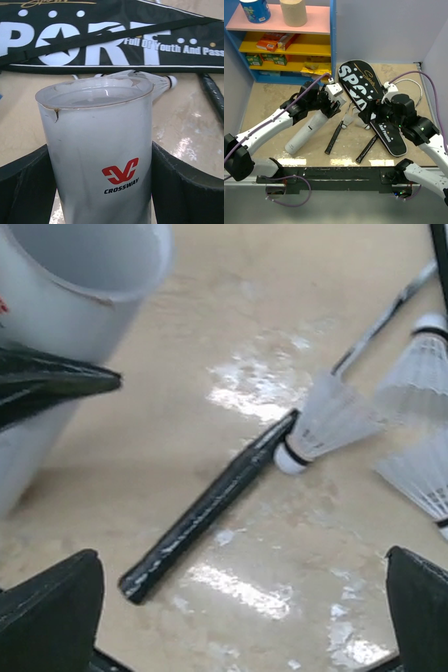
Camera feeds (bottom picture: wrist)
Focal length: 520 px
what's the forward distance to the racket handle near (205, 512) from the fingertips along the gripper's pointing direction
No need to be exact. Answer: 17 centimeters.
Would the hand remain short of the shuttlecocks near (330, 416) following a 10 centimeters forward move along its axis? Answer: Yep.
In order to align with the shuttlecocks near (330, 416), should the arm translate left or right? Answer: Right.
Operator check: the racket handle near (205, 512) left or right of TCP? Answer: Left.
